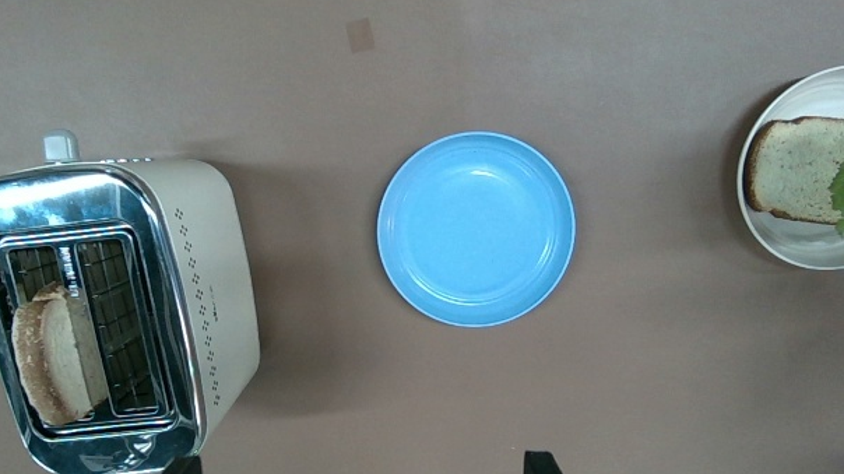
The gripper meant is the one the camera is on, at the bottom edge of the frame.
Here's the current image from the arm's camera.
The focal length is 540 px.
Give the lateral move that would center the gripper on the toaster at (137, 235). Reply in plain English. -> Looks like 182 millimetres to the left.
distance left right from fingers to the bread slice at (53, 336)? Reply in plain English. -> Probably 237 millimetres to the left.
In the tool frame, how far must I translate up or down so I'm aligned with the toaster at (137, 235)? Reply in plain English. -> The TCP, moving up or down in the gripper's frame to center on the toaster at (137, 235), needs to go 59 millimetres up.
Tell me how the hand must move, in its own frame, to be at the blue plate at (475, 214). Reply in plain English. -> 86 millimetres to the right, 73 millimetres up and 399 millimetres forward in the gripper frame.
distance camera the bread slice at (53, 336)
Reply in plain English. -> 381 millimetres.
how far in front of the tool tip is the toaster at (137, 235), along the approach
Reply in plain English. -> Around 234 millimetres forward.
